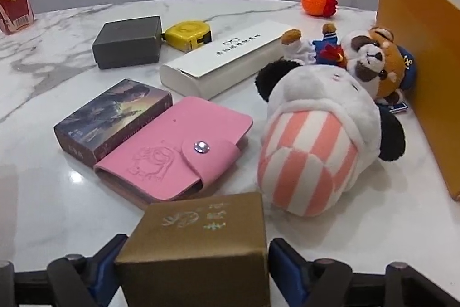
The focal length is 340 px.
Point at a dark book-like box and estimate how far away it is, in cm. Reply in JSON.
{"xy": [111, 115], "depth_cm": 26.2}
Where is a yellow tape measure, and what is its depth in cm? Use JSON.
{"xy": [187, 36], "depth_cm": 37.5}
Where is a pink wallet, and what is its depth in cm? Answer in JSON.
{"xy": [174, 152], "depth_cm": 23.0}
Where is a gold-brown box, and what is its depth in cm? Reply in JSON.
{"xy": [197, 260], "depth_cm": 10.4}
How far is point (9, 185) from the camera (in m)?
0.25
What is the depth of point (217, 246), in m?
0.11
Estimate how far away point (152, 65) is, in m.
0.37
